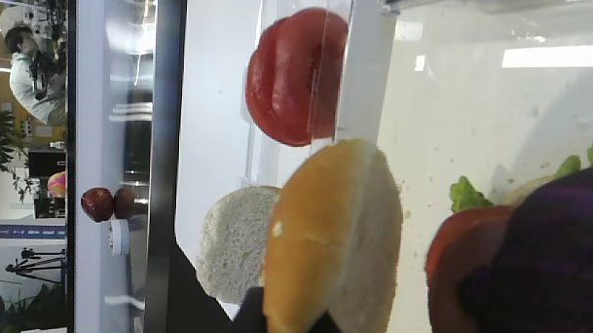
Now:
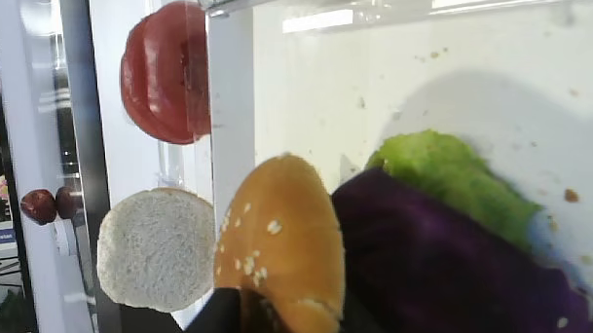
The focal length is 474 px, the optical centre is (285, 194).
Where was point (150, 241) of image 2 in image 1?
[251, 239]
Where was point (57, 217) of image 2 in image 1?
[113, 217]
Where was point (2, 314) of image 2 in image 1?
[34, 307]
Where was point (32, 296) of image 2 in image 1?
[73, 292]
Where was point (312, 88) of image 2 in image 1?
[463, 96]
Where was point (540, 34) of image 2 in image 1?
out of view
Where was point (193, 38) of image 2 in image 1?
[327, 43]
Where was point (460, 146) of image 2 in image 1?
out of view
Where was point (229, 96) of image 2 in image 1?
[358, 101]
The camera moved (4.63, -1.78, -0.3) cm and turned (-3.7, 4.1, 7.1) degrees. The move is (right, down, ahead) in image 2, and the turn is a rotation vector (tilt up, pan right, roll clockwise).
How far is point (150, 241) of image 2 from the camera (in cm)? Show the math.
In image 1: (251, 239)
Lens distortion: small
Without the rotation = (251, 239) rotated by (3.7, -4.1, -7.1) degrees = (221, 215)
Parallax in x = 221 - 150 = 71 px
Pixels from centre = 221 - 285 = -64 px
Depth = (focal length * move right - pixels from centre * move ahead) / parallax = (474 * 4.63 - (-64) * (-0.3)) / 71 = (2194.62 - 19.2) / 71 = 2175.42 / 71 = 30.6 cm
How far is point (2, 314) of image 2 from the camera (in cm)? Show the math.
In image 1: (34, 307)
Lens distortion: small
Without the rotation = (34, 307) rotated by (3.7, -4.1, -7.1) degrees = (8, 312)
Parallax in x = 8 - 2 = 6 px, too small to triangulate
Depth by eye ~ 434.9 cm
